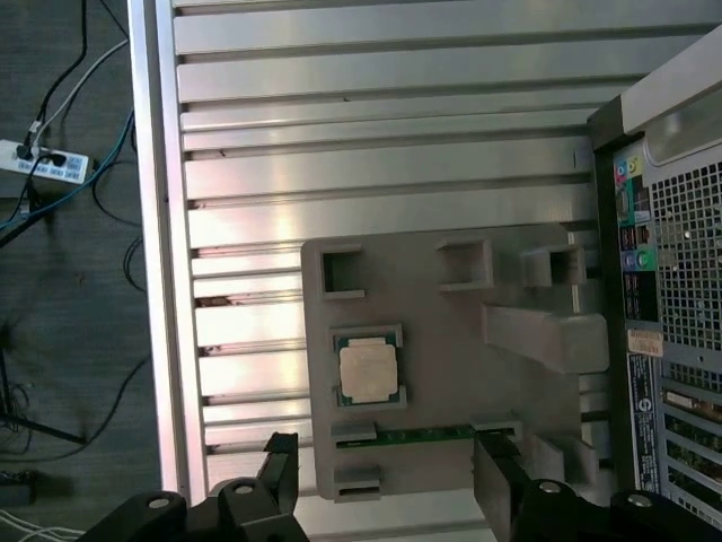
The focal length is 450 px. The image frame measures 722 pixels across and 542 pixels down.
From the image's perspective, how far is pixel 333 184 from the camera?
362 millimetres

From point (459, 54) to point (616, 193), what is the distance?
0.17 m

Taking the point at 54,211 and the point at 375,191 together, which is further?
the point at 54,211

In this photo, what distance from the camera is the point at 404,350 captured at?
1.170 feet

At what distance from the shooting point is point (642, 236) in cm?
32.6

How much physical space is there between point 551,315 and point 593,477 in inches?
6.85

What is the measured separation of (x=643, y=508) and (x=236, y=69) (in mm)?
381

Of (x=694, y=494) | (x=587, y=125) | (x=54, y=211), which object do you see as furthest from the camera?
(x=54, y=211)

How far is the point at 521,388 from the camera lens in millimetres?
360

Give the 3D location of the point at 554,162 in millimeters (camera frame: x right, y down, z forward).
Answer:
(160, -95, 368)

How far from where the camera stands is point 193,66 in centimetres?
36.0

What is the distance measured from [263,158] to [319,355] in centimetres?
16.4

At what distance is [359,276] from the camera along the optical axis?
356 millimetres

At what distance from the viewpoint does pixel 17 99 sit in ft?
3.83

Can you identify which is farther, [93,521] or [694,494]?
[93,521]

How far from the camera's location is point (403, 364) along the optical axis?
35.7 centimetres

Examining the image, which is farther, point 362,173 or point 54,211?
point 54,211

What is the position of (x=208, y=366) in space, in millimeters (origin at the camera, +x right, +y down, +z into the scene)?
(-123, 72, 358)

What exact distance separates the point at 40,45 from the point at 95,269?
0.61m

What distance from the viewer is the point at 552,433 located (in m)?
0.36

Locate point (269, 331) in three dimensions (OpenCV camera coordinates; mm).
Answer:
(-74, 44, 360)

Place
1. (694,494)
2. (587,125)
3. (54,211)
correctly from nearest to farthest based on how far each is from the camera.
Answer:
1. (694,494)
2. (587,125)
3. (54,211)

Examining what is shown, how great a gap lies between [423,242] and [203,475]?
0.847 feet
